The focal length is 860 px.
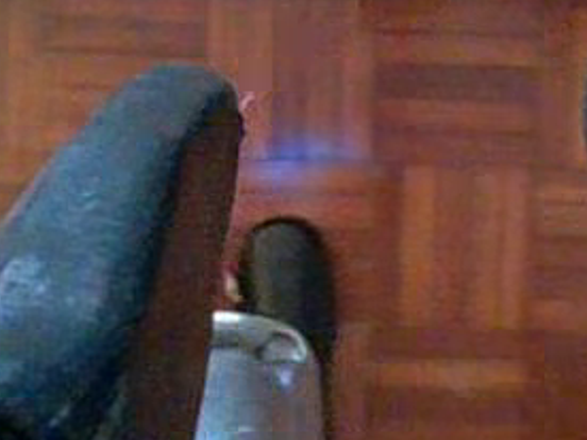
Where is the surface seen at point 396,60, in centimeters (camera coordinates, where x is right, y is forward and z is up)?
(8.2, 67.0, 12.7)

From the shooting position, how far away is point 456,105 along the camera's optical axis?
2.193 feet

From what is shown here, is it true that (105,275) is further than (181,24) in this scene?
No

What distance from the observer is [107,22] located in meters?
0.686

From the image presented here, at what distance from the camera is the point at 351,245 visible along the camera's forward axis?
0.683 metres

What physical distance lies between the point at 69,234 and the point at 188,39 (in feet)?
2.095

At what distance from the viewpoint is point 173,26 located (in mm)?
682

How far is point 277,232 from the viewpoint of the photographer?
671 millimetres

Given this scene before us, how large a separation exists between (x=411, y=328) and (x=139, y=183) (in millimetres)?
631

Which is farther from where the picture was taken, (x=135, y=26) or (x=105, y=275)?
(x=135, y=26)

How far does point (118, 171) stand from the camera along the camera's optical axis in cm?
7.1

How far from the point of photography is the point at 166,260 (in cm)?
6.8

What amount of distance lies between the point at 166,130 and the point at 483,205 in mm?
618

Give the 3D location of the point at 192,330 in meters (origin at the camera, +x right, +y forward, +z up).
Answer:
(-0.009, 0.078, -0.010)

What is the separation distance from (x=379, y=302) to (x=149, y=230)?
62.7 cm

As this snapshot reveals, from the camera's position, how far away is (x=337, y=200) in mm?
683

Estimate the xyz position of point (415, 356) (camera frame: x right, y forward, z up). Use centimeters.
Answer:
(9.8, 68.6, -10.8)

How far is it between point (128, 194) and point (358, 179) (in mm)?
615

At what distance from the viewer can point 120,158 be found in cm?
7.3

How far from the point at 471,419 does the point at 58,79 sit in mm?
424
